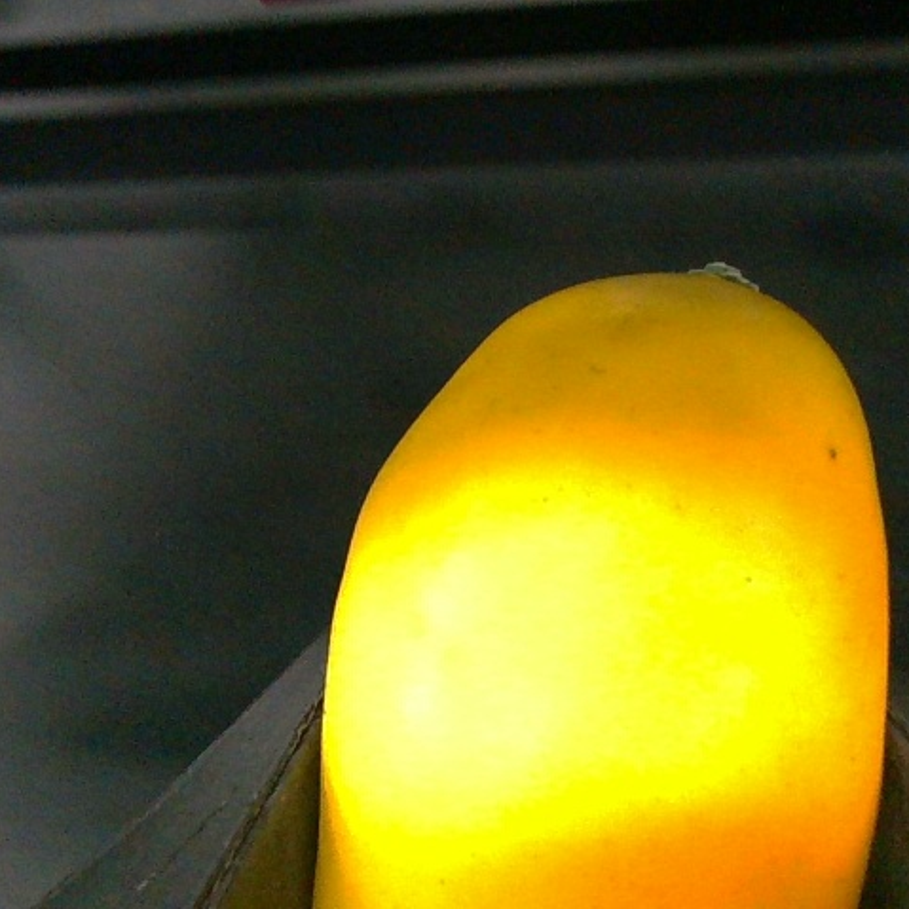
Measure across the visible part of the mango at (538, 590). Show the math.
True size ≈ 5.3 cm
Endpoints: (340, 590), (885, 590)
Size in the image = 885 - 340 = 545 px
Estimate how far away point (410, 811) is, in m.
0.065
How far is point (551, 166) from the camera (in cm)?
55.3
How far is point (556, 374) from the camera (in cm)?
7.5
